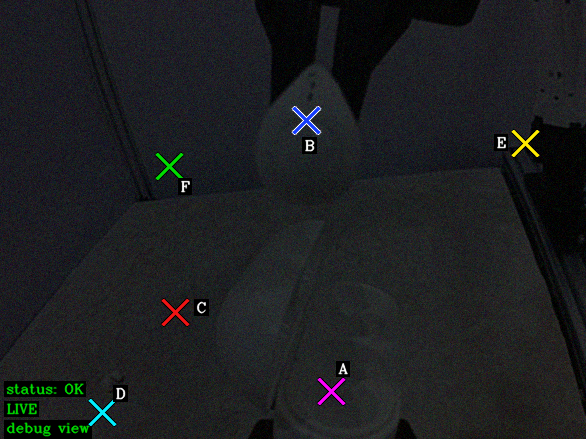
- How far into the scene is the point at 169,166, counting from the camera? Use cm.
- About 90.5cm
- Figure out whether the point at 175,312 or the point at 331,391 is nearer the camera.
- The point at 331,391
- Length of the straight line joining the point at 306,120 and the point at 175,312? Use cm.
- About 52.3cm
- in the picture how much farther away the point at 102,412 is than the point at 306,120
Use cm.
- About 35.8cm
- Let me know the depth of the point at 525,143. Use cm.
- About 70.3cm
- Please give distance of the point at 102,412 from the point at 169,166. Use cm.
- About 58.0cm
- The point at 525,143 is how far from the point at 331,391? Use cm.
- About 75.9cm
